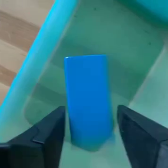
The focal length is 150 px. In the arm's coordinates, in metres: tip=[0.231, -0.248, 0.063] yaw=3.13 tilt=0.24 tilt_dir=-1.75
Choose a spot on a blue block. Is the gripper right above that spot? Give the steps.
Blue block: pixel (86, 89)
Where the gripper would land: (92, 111)
Gap right in the image: about -0.005 m
Gap up in the image: about 0.017 m
Image right, in the arm's axes = (cos(yaw), sin(yaw)) = (cos(3.13), sin(3.13)) = (-1.000, 0.012)
Image up, in the arm's axes = (-sin(yaw), cos(yaw)) = (-0.012, -1.000)
Move = gap right * image right + gap up * image up = -0.005 * (-1.000, 0.012) + 0.017 * (-0.012, -1.000) = (0.005, -0.017) m
New position = tip + move = (0.231, -0.248) + (0.005, -0.017) = (0.236, -0.265) m
Distance to move = sqrt(0.005^2 + (-0.017)^2) = 0.018 m
Lined up (within 0.02 m)? 0.018 < 0.02, so yes
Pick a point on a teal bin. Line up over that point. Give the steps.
Teal bin: pixel (42, 61)
Where the gripper would land: (92, 111)
Gap right in the image: about -0.047 m
Gap up in the image: about 0.037 m
Image right, in the arm's axes = (cos(yaw), sin(yaw)) = (cos(3.13), sin(3.13)) = (-1.000, 0.012)
Image up, in the arm's axes = (-sin(yaw), cos(yaw)) = (-0.012, -1.000)
Move = gap right * image right + gap up * image up = -0.047 * (-1.000, 0.012) + 0.037 * (-0.012, -1.000) = (0.047, -0.038) m
New position = tip + move = (0.231, -0.248) + (0.047, -0.038) = (0.278, -0.286) m
Distance to move = sqrt(0.047^2 + (-0.038)^2) = 0.060 m
Already lined up (within 0.02 m)? 0.060 >= 0.02, so no
